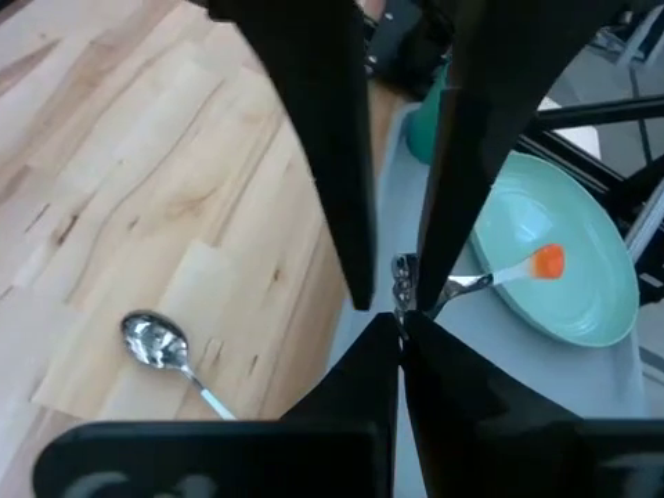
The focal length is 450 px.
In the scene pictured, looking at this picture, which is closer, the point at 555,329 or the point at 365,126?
the point at 365,126

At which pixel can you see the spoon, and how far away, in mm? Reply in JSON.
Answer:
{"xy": [157, 340], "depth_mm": 317}

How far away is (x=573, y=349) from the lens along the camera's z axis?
1.570 feet

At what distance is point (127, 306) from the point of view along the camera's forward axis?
328mm

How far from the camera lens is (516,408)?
0.059m

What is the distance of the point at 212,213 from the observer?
0.388 m

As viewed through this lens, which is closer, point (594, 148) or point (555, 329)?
point (555, 329)

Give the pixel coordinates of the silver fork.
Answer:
[484,278]

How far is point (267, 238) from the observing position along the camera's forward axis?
0.398 meters

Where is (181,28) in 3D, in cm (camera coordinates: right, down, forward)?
(-15.5, -22.9, 47.4)

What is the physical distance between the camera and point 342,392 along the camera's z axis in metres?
0.066

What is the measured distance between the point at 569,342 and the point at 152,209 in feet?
1.370

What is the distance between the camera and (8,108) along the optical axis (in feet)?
1.185

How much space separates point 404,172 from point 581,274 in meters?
0.253

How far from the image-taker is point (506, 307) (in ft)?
1.535

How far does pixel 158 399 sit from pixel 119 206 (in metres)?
0.152

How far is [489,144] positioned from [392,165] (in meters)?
0.423

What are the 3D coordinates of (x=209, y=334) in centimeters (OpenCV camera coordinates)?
(-9.1, 6.4, 34.0)

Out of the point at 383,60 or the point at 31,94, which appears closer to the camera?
the point at 31,94
